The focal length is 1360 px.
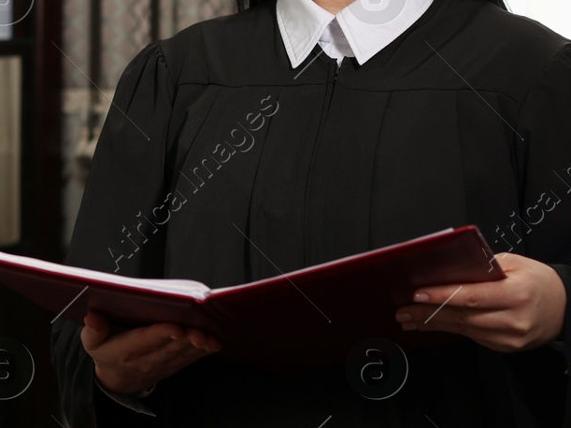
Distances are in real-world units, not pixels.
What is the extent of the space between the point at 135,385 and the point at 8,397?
4.08ft

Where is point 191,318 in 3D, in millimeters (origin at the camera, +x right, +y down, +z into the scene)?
(-79, 87, 1127)

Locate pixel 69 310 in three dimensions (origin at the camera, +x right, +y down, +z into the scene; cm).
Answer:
(-20, 9, 124)

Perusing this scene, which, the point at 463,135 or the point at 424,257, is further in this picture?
the point at 463,135

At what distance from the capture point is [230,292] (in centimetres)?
103

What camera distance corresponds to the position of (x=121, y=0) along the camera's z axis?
8.16ft

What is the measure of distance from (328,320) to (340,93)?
33cm

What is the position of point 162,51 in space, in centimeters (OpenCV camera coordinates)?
(-14, -18, 151)

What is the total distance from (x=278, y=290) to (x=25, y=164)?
1.52 m

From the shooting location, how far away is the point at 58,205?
2.53 meters

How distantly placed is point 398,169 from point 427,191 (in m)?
0.04

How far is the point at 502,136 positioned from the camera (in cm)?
134

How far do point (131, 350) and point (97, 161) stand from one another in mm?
288

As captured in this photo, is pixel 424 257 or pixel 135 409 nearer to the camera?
pixel 424 257

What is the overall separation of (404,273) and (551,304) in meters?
0.20

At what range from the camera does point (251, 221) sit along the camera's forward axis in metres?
1.36

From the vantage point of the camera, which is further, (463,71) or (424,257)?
(463,71)

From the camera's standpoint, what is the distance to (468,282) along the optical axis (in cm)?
108

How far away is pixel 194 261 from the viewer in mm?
1376

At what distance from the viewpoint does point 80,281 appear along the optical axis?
1067 millimetres

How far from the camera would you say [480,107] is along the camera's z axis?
1.35 metres
